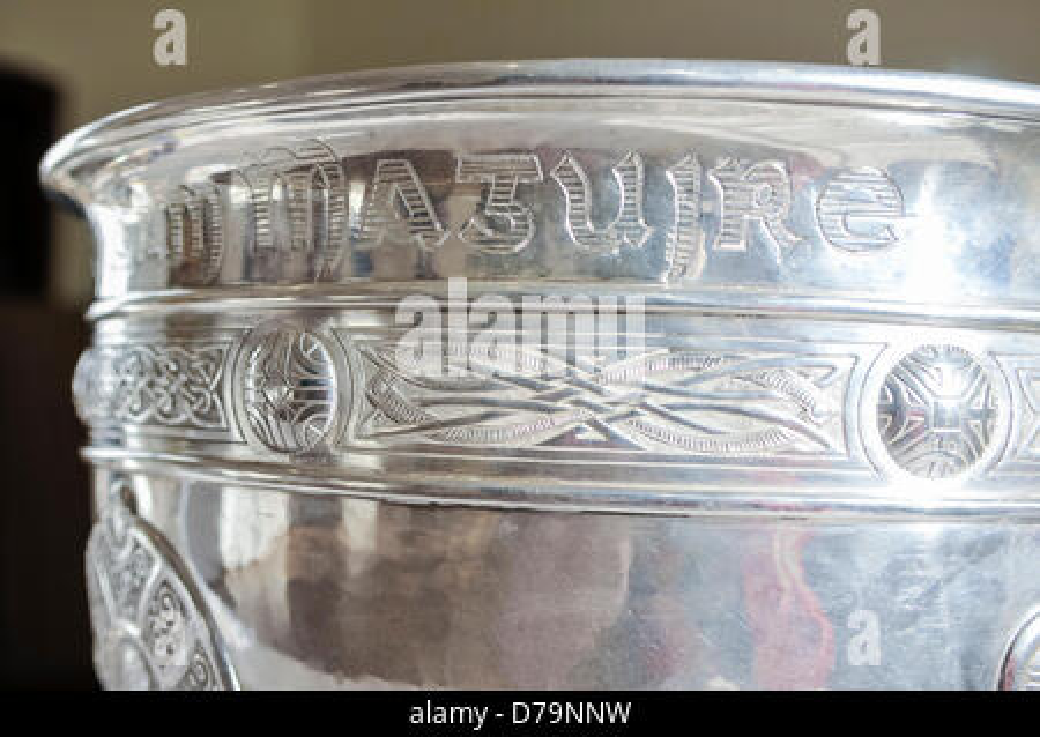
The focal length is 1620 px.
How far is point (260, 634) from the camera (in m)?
0.447
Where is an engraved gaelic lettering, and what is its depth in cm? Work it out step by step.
Location: (502, 211)
Edges: (162, 211), (897, 204)
Apparent span = √((897 − 162)² + (211 − 204)²) = 735 px
Actual span ≈ 18.9 cm
Depth = focal length × actual span ÷ apparent span = 1620 × 18.9 ÷ 735 = 41.7 cm
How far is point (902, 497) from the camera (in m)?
0.413
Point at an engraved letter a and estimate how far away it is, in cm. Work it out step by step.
Location: (398, 209)
Edges: (380, 162), (421, 248)
Apparent span = √((421 − 380)² + (248 − 162)²) = 95 px
Actual span ≈ 2.5 cm
Depth = focal length × actual span ÷ apparent span = 1620 × 2.5 ÷ 95 = 42.6 cm
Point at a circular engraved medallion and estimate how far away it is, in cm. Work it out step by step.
Location: (937, 412)
Edges: (927, 477), (946, 347)
Apparent span = √((946 − 927)² + (477 − 347)²) = 131 px
Actual span ≈ 3.3 cm
Depth = focal length × actual span ÷ apparent span = 1620 × 3.3 ÷ 131 = 40.8 cm
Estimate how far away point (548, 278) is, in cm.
41.4
